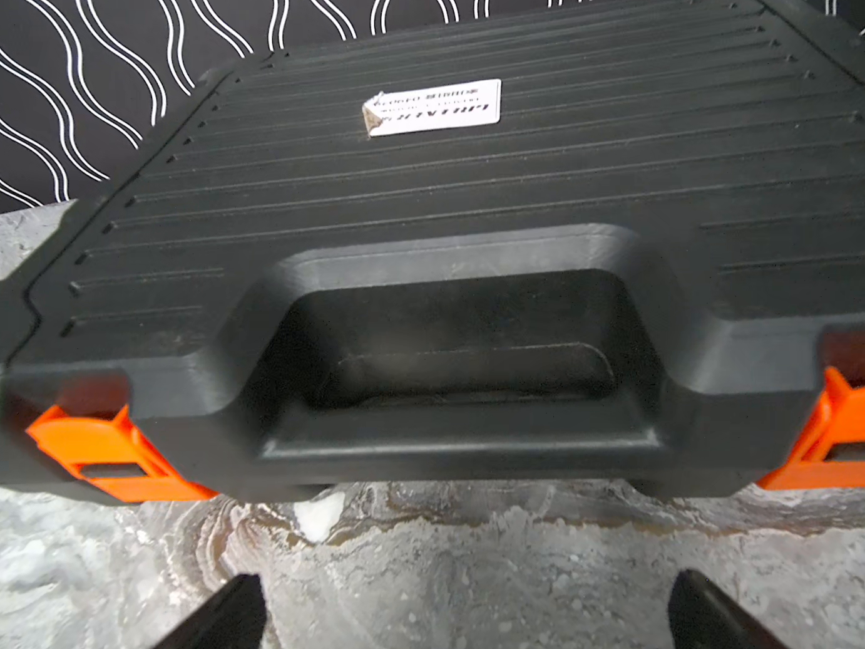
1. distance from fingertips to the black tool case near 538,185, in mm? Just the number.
118
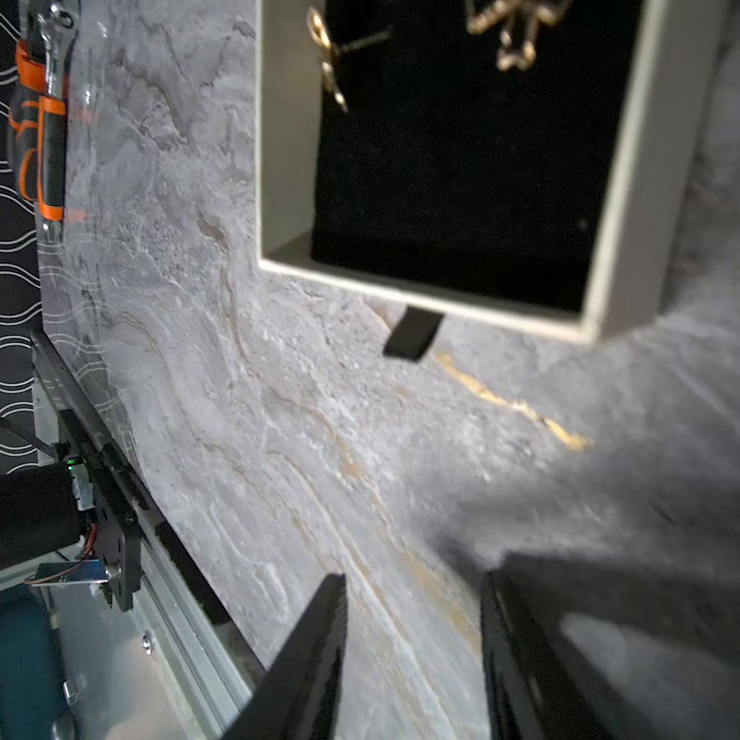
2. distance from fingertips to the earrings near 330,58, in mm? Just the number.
108
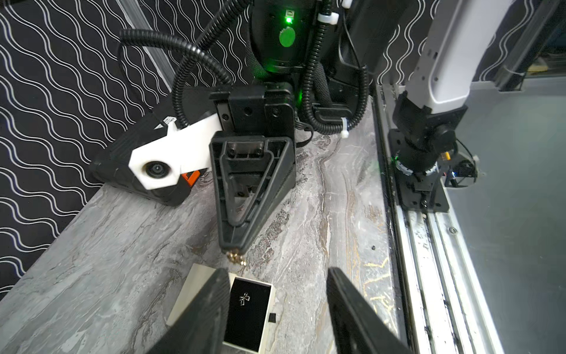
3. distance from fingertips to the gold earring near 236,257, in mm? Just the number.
31
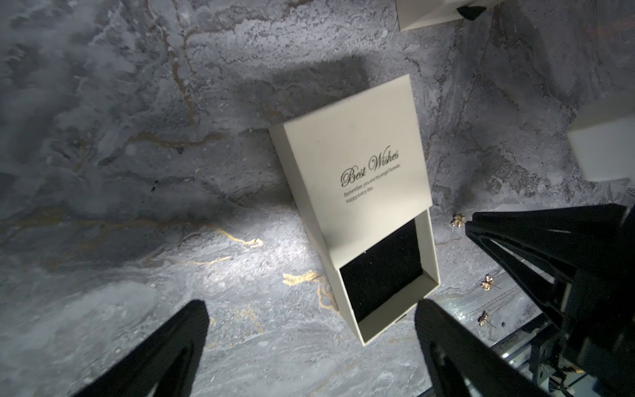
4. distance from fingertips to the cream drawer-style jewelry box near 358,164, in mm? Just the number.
71
